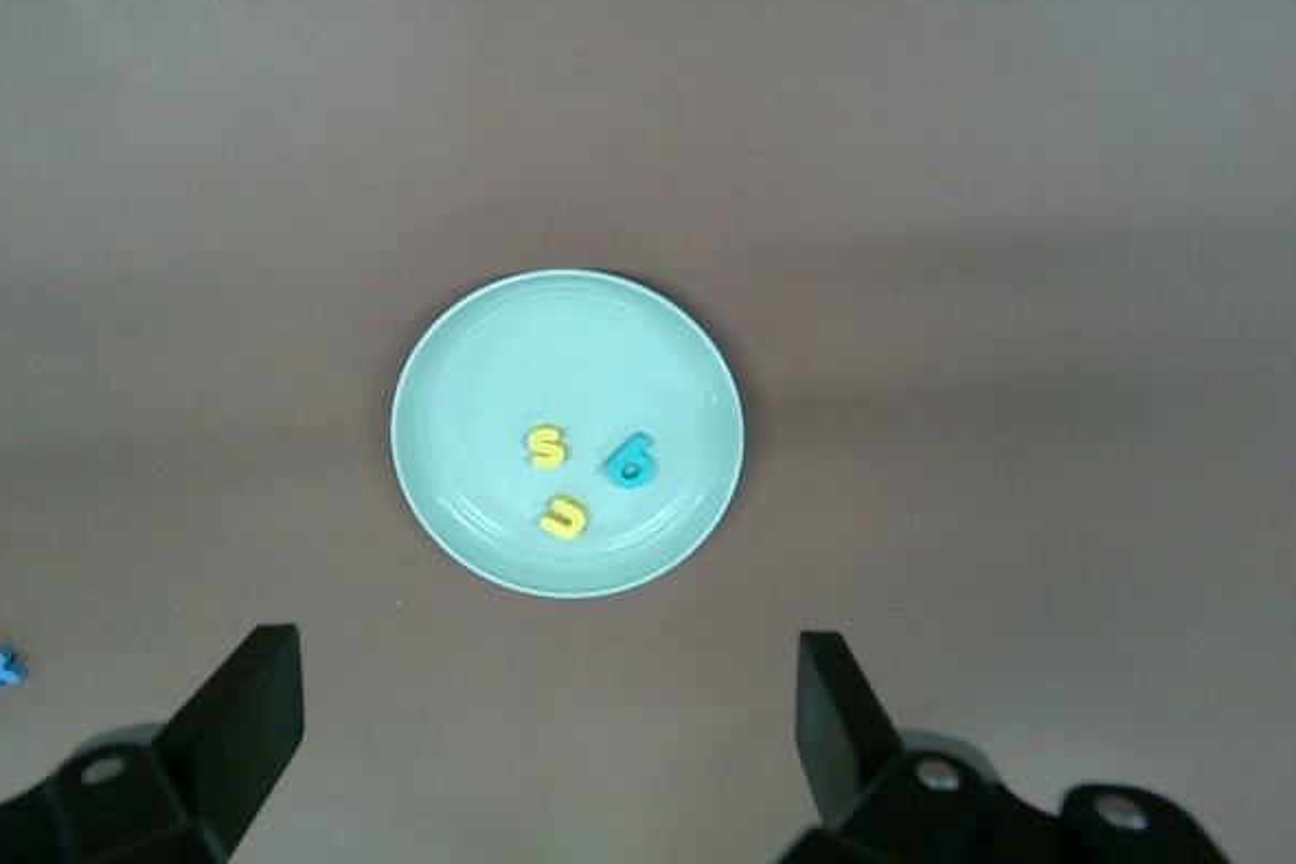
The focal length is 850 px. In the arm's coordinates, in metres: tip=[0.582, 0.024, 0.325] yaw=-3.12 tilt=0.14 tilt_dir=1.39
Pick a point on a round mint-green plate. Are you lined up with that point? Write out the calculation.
Round mint-green plate: pixel (586, 354)
Spot straight below the gripper: (602, 307)
Error right in the image ≈ -0.010 m
Error up in the image ≈ -0.028 m
Image right, in the arm's axes = (cos(yaw), sin(yaw)) = (cos(-3.12), sin(-3.12)) = (-1.000, -0.022)
Image up, in the arm's axes = (-sin(yaw), cos(yaw)) = (0.022, -1.000)
Move = error right · image right + error up · image up = -0.010 · (-1.000, -0.022) + (-0.028) · (0.022, -1.000) = (0.009, 0.028) m
New position = tip + move = (0.582, 0.024) + (0.009, 0.028) = (0.591, 0.052) m
Length of the move = √(0.009² + 0.028²) = 0.029 m
Lined up (within 0.02 m)? 0.029 ≥ 0.02, so no
